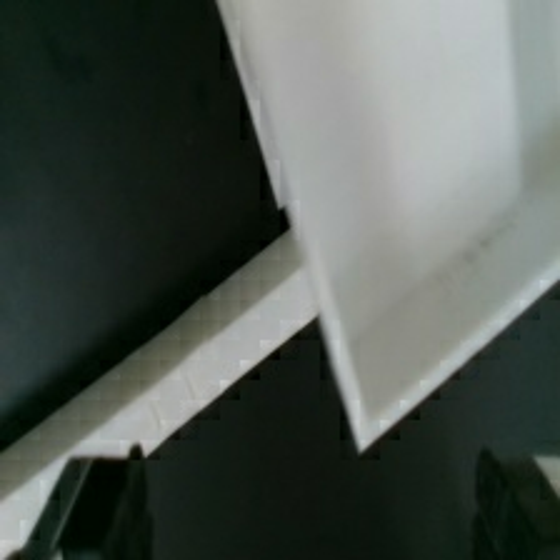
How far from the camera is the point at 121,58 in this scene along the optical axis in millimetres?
192

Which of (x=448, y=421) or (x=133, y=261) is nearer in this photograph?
(x=133, y=261)

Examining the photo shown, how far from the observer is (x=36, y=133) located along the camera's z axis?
0.631 feet

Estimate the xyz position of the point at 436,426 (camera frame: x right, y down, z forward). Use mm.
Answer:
(115, 64, 301)

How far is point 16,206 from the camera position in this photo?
19.8 cm

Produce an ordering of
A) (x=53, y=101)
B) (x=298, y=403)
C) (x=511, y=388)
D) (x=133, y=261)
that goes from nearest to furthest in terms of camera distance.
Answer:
(x=53, y=101) → (x=133, y=261) → (x=298, y=403) → (x=511, y=388)

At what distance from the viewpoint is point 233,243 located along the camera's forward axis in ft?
0.75

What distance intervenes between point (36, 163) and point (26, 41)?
0.03 metres

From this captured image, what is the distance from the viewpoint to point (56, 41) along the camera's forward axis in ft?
0.60

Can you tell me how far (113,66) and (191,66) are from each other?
37 millimetres

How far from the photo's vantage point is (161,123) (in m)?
0.20

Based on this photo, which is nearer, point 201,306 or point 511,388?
point 201,306

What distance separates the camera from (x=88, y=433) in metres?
0.21

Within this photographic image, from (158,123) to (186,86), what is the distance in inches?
0.71

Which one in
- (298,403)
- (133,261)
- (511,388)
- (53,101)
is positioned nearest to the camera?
(53,101)

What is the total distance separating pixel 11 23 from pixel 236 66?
0.10m

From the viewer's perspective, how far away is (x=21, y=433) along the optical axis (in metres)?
0.23

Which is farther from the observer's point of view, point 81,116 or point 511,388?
point 511,388

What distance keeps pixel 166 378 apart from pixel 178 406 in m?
0.01

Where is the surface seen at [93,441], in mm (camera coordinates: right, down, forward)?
(-98, 48, 205)

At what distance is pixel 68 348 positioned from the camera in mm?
222

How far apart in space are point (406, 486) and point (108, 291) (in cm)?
23.0

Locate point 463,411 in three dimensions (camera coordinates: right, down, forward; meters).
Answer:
(0.137, 0.058, 0.303)
